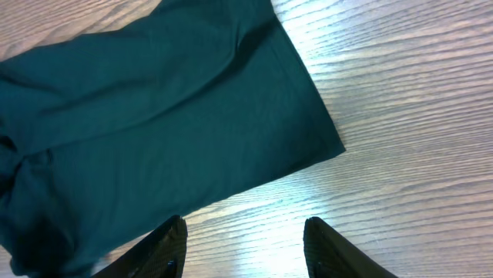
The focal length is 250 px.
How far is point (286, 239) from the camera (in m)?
0.333
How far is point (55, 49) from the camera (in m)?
0.327
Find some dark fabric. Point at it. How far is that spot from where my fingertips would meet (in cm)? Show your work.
Where the fingertips would meet: pixel (243, 229), depth ≈ 9.5 cm
Dark fabric: pixel (163, 112), depth ≈ 32.8 cm
Ahead = object depth - fingertip depth = 32.8 - 9.5 = 23.3 cm
Right of the fingertips ≈ -10.5 cm
Down from the fingertips ≈ -6.8 cm
Total distance = √(ahead² + right² + down²) = √(23.3² + (-10.5)² + (-6.8)²) = 26.4 cm
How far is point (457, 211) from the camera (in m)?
0.280
